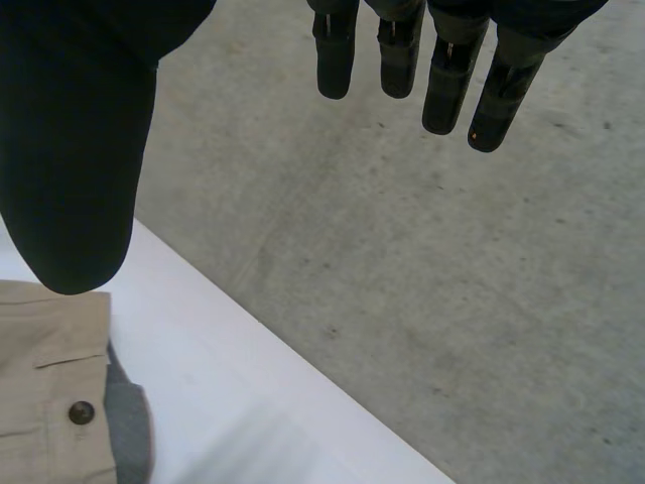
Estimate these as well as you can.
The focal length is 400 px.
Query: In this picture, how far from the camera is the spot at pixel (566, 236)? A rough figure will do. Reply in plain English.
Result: The distance from the camera to the spot at pixel (566, 236) is 60 centimeters.
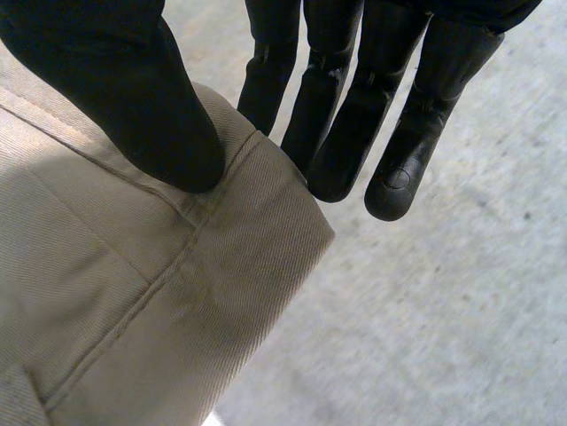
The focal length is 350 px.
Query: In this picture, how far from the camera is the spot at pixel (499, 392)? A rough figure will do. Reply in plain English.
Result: The distance from the camera to the spot at pixel (499, 392) is 50 centimeters.
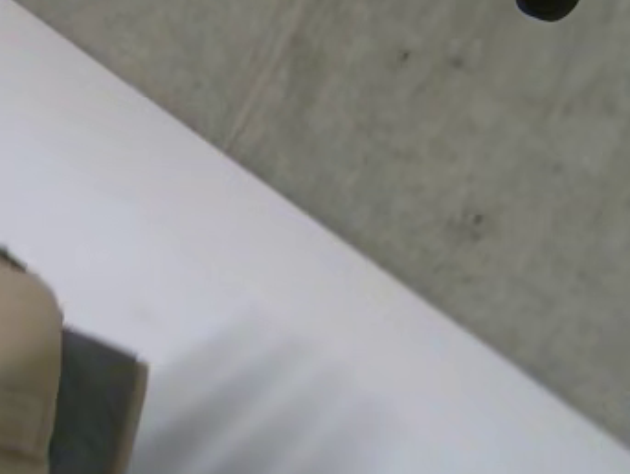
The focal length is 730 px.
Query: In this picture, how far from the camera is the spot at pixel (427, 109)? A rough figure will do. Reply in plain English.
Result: The distance from the camera to the spot at pixel (427, 109) is 56 centimeters.
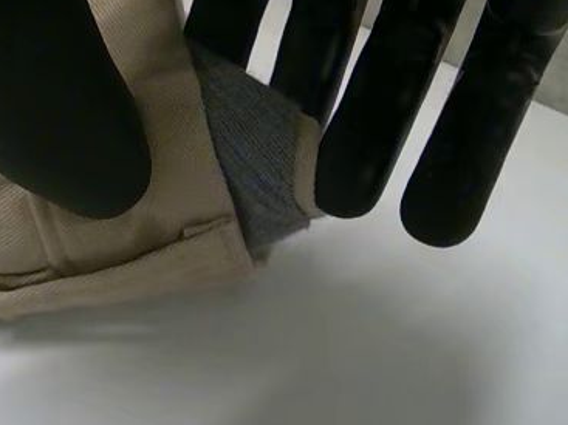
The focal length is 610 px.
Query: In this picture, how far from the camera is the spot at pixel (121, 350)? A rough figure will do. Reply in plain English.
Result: The distance from the camera to the spot at pixel (121, 350) is 26 centimeters.
